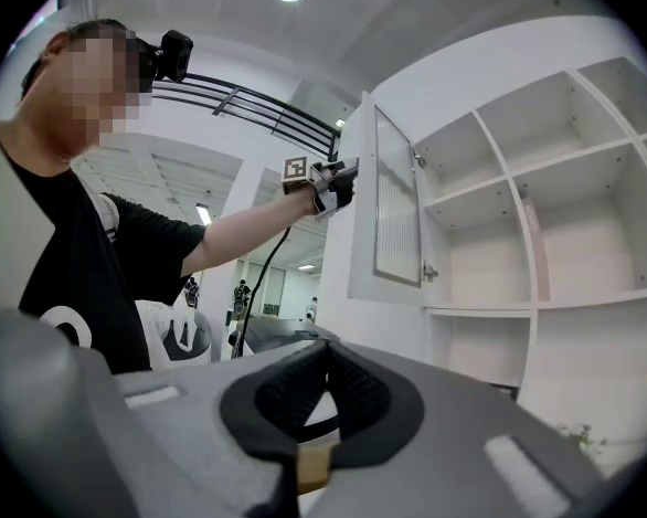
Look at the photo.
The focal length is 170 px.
Input: What is the distance between the camera and the door at (393, 198)?
Output: ~0.408 meters.
Input: What is the distance between the camera and pixel (430, 146)?
Output: ~0.533 meters.
Input: What is the distance between the camera and pixel (320, 170)?
Output: ~0.347 meters.
Input: What is the distance between the camera and pixel (401, 202)?
Output: ~0.425 meters.
